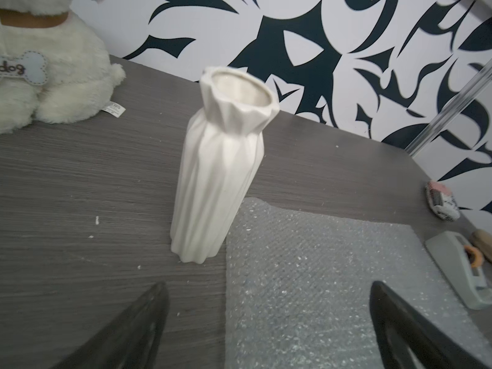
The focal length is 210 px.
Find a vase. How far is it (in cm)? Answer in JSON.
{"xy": [223, 145], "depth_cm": 13.8}
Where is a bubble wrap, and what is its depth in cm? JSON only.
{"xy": [305, 263], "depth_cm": 27.9}
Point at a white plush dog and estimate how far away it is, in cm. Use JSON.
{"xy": [69, 102], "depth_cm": 26.6}
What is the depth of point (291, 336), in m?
0.214
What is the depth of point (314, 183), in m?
0.417
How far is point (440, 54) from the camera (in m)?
0.603
